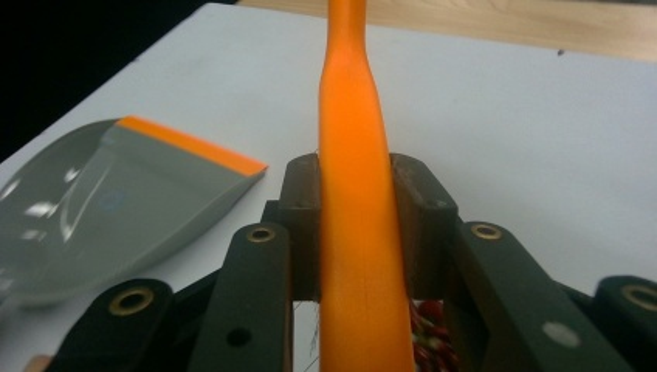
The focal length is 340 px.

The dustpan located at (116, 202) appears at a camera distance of 251 millimeters.
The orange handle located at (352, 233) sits 87 millimeters from the camera.
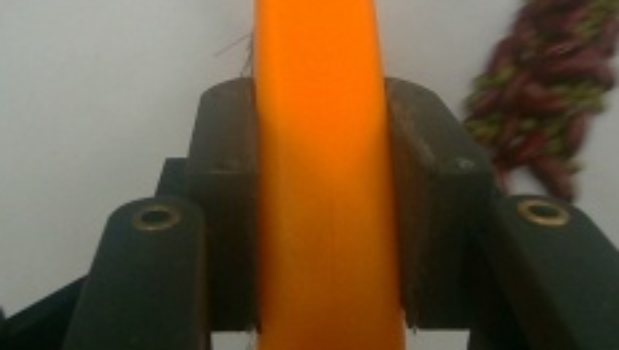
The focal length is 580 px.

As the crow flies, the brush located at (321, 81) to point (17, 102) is 159 millimeters.
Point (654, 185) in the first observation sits 170 millimeters from the camera.
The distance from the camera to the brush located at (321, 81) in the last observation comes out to 91 millimeters.
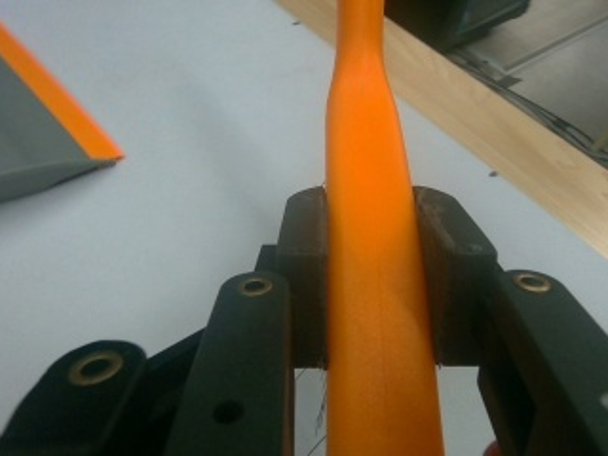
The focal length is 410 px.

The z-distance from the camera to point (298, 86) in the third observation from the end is 286 millimeters.
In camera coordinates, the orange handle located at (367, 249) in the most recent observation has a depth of 89 millimeters.
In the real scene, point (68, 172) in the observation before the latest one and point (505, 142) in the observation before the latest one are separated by 144 millimeters, point to point.
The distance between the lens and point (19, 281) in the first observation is 202 millimeters.
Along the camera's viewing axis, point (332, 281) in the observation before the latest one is 85 millimeters out.
